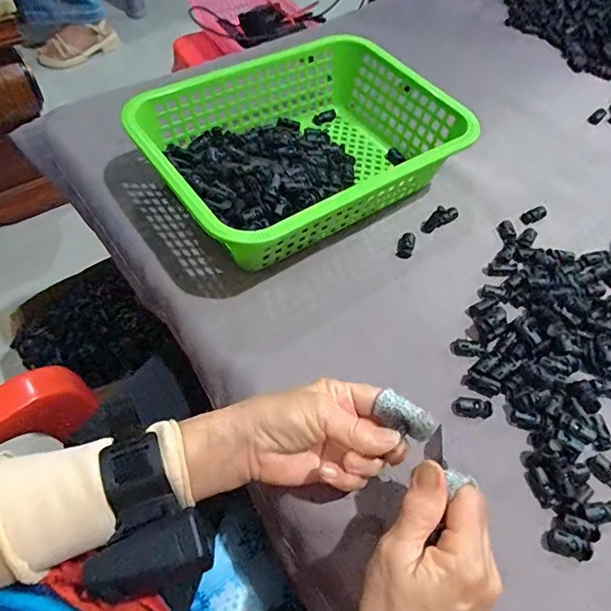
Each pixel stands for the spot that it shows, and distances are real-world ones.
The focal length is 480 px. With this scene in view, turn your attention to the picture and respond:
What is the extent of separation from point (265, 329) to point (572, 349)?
263 millimetres

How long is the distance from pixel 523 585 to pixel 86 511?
0.938ft

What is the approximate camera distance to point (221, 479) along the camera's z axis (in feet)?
1.025

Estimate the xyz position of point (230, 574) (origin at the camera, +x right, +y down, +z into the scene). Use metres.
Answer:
(-0.069, 0.248, 0.443)

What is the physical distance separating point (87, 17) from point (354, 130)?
1329 millimetres

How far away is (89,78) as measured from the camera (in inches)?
62.07

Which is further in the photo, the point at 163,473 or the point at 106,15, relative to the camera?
the point at 106,15

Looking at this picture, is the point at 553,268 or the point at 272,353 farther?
the point at 553,268

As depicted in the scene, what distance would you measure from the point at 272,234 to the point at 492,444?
9.35 inches

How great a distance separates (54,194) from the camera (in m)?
1.135

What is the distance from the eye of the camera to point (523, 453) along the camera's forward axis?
14.72 inches

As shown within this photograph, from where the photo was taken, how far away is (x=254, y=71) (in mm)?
510

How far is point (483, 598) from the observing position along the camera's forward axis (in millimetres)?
263

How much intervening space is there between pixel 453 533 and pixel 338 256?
0.268 meters

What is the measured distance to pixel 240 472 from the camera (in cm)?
31.4

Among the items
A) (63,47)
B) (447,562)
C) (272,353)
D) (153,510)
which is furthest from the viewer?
(63,47)

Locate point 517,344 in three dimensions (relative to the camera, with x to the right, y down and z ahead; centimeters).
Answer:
(18.0, 3.3, 41.0)

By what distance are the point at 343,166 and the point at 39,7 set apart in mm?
1393

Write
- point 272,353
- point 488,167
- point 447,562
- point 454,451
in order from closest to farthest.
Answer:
point 447,562
point 454,451
point 272,353
point 488,167

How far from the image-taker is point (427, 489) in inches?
11.07

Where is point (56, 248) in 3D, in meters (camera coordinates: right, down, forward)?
(-0.571, -0.132, 1.105)

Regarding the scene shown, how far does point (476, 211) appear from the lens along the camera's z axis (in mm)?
511

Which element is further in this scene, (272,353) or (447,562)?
(272,353)
